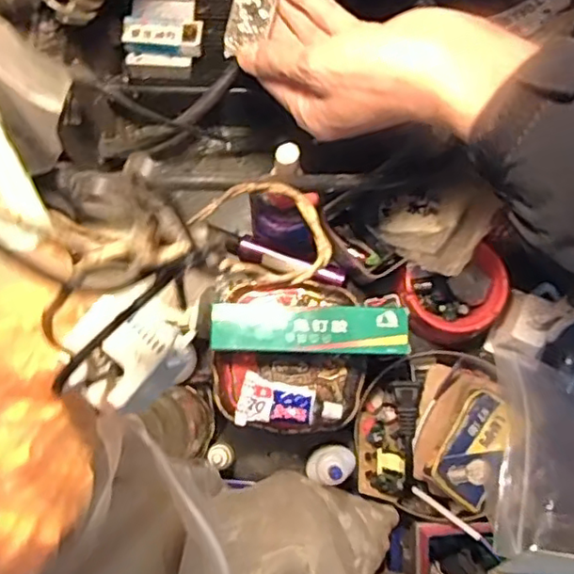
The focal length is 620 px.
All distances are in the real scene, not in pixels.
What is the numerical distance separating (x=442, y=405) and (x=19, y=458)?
0.36 metres

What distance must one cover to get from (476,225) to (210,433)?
0.829 feet

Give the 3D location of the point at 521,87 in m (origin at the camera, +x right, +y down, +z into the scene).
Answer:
(0.113, -0.096, 0.305)

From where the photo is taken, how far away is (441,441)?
0.48m

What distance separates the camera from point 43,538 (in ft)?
0.59

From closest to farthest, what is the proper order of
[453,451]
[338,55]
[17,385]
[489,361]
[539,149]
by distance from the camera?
[17,385] → [539,149] → [338,55] → [453,451] → [489,361]

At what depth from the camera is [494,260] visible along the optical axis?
0.51 meters

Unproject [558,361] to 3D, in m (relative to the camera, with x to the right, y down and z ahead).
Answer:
(0.215, 0.060, 0.503)

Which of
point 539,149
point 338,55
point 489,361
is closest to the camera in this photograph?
point 539,149

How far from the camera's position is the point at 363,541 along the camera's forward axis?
0.43 metres

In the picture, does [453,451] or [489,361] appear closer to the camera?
[453,451]

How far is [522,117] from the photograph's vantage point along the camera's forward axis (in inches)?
11.95

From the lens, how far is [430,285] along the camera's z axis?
1.640 ft

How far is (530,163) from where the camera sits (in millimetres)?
305

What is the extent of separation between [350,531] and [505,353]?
0.19m

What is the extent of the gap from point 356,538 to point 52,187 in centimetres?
31.1

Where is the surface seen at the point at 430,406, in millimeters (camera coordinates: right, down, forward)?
(112, 93, 491)

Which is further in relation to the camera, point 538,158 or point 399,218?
point 399,218

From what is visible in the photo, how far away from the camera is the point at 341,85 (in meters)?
0.34

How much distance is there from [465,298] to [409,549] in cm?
20.5

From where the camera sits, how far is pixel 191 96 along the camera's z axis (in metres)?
0.52

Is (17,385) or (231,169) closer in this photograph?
(17,385)

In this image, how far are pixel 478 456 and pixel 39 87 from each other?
388mm
